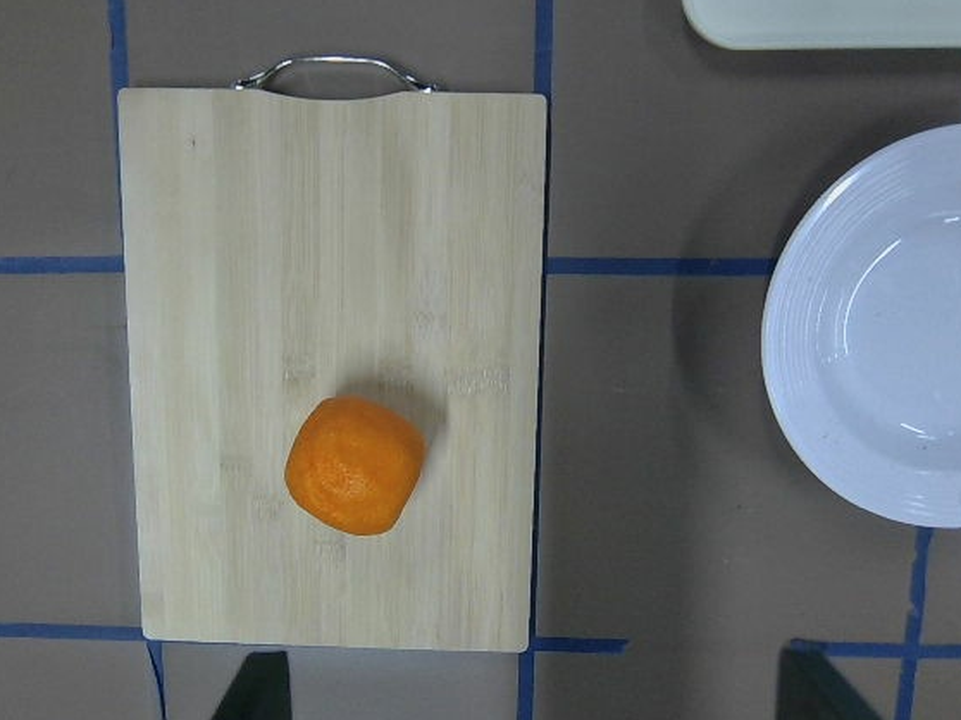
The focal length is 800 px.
If the orange at (359, 453) is the target, is a rightward correction in the camera view the wrong move? Format: JSON
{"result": "yes"}
Hit the round white plate at (886, 321) from its right side, as seen in the image: would it move toward the picture's middle? Format: JSON
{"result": "yes"}
